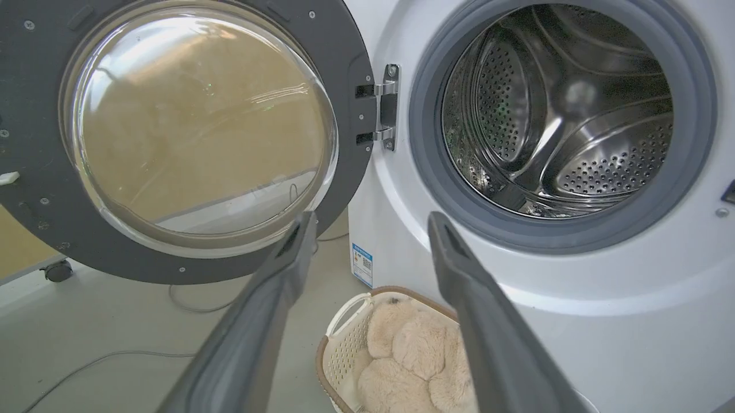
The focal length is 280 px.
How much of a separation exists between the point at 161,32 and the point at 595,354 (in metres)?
0.64

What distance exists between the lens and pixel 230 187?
0.37 metres

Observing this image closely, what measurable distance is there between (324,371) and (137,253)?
316 mm

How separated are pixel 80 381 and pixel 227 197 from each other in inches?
22.53

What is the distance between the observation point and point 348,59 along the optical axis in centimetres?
38.7

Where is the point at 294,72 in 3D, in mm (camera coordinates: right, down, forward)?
(-89, -163, 344)

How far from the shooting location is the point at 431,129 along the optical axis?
46.9 centimetres

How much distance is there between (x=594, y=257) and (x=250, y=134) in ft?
1.50

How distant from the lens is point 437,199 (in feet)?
1.59

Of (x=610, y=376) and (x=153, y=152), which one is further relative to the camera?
(x=610, y=376)

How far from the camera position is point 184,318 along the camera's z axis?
0.68 meters

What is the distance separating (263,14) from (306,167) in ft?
0.62

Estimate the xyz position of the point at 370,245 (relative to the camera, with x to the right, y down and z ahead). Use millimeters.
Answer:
(8, 95, 649)

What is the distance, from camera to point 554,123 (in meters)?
0.63

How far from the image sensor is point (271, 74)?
1.090 ft

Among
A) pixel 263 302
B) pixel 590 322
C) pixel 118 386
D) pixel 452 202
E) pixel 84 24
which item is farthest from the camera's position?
pixel 118 386

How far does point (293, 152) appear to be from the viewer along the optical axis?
1.258ft

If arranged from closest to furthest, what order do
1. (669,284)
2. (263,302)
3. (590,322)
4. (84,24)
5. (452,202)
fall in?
1. (263,302)
2. (84,24)
3. (669,284)
4. (590,322)
5. (452,202)

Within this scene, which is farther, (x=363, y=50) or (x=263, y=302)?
(x=363, y=50)

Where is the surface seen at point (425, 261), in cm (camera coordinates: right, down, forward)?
(11.2, 10.7, 53.2)

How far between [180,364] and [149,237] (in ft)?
1.30

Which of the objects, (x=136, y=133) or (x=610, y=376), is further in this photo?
(x=610, y=376)

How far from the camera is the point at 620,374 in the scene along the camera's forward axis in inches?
13.80
